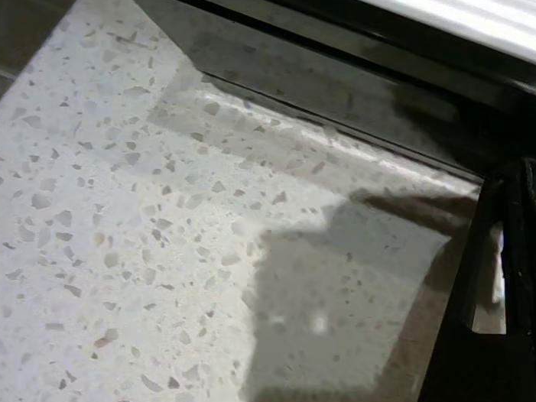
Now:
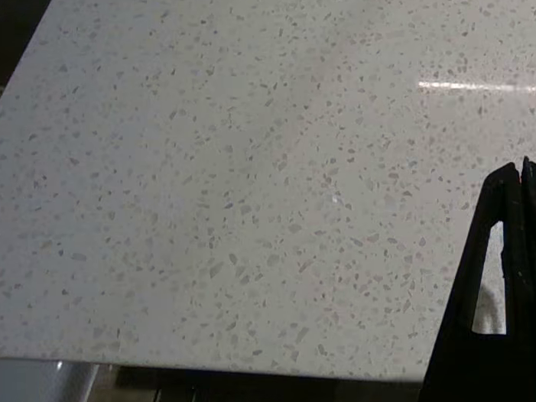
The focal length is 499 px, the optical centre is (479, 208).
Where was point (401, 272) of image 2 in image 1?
out of view
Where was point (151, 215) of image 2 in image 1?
out of view
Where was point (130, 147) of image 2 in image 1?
out of view
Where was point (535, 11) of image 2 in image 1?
out of view
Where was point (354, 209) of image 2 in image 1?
out of view
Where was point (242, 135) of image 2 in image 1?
out of view
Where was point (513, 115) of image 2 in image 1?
out of view
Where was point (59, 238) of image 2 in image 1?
out of view
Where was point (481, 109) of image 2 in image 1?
out of view
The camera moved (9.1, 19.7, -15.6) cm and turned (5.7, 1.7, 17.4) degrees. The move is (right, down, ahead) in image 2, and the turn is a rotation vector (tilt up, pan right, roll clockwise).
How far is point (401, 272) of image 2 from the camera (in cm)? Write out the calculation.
Same point in image 1: out of view, so can't triangulate
Depth by eye ~ 23.4 cm
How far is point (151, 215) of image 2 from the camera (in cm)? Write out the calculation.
Same point in image 1: out of view, so can't triangulate
Depth by eye ~ 24.4 cm
